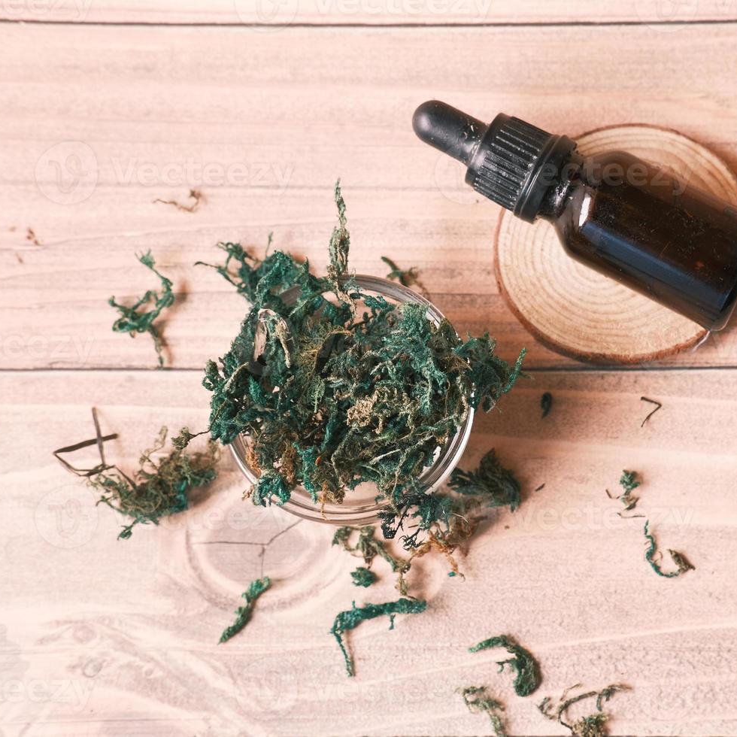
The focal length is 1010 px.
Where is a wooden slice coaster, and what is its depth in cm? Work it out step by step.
Location: (588, 293)
Edges: (548, 346), (687, 138)
Size in the image = sqrt((687 - 548)^2 + (346 - 138)^2) = 250 px
Physical size: about 7.0 cm
Depth = focal length * physical size / size in the image = 1010 * 7.0 / 250 = 28.3 cm
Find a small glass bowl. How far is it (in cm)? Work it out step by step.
Location: (367, 493)
Edges: (329, 524), (435, 307)
Size in the image = sqrt((435 - 329)^2 + (524 - 307)^2) = 242 px
Physical size: about 6.2 cm
Depth = focal length * physical size / size in the image = 1010 * 6.2 / 242 = 25.9 cm
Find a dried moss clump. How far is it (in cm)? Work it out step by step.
Location: (343, 380)
Edges: (233, 344), (485, 410)
Size in the image = sqrt((485 - 233)^2 + (410 - 344)^2) = 260 px
Physical size: about 6.4 cm
Depth = focal length * physical size / size in the image = 1010 * 6.4 / 260 = 24.9 cm
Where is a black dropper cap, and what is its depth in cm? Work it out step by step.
Location: (497, 155)
Edges: (414, 113), (555, 183)
Size in the image = sqrt((555 - 414)^2 + (183 - 113)^2) = 157 px
Physical size: about 3.9 cm
Depth = focal length * physical size / size in the image = 1010 * 3.9 / 157 = 25.1 cm
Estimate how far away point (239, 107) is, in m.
0.298
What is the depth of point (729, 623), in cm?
28.4
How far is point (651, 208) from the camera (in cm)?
25.5
